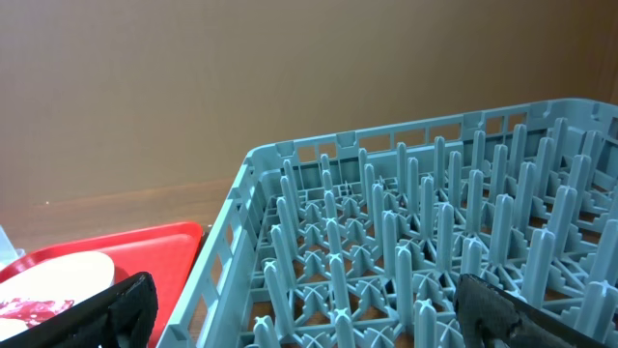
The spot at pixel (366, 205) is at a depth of eighteen inches.
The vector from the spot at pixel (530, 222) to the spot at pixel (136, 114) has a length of twenty-five inches.
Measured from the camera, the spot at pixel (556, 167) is seventeen inches away.
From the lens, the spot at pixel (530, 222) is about fourteen inches away.
